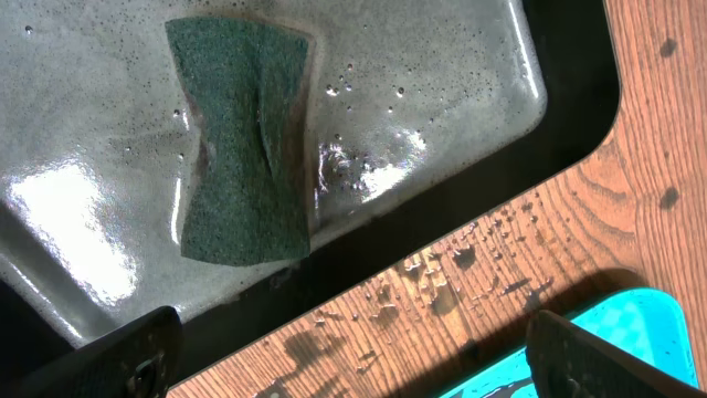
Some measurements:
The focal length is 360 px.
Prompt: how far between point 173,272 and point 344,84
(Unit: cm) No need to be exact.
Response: 12 centimeters

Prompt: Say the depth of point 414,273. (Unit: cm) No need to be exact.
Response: 20 centimeters

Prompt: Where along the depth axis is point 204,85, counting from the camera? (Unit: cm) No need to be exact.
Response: 12 centimeters

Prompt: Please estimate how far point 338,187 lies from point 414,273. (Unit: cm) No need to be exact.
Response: 7 centimeters

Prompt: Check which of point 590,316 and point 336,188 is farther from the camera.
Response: Point 590,316

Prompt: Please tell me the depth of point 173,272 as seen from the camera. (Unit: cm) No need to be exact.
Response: 17 centimeters

